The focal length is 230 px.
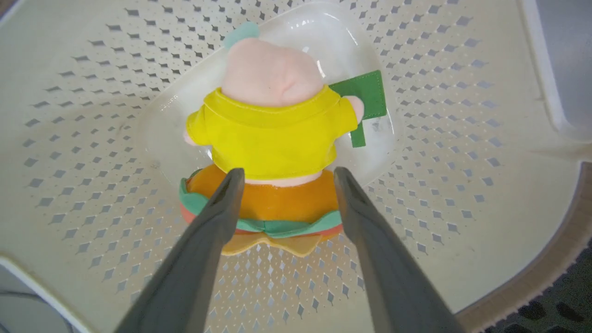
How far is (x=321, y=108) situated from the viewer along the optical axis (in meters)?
0.158

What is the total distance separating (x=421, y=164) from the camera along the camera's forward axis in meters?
0.207

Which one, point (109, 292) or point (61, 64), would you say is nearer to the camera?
point (61, 64)

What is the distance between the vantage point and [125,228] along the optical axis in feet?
0.607

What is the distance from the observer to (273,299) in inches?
7.37

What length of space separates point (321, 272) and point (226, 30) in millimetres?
218

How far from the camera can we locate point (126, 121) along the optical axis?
20.6 centimetres

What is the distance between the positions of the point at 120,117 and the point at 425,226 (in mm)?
271

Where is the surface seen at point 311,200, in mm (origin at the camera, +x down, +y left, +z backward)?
(29, -14, -164)

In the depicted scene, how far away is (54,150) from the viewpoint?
147 mm

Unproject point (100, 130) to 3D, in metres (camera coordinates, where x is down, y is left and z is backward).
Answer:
(-0.025, 0.158, -0.183)

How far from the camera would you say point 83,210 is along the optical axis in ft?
0.531

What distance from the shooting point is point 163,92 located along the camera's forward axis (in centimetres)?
21.8

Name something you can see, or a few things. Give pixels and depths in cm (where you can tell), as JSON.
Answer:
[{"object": "basket", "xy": [462, 116], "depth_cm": 15.6}, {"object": "plush toy", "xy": [270, 134]}]

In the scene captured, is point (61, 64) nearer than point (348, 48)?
Yes

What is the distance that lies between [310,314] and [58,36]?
22.7 centimetres

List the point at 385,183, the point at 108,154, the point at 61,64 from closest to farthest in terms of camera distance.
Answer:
1. the point at 61,64
2. the point at 108,154
3. the point at 385,183

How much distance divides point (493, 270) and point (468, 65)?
122 millimetres
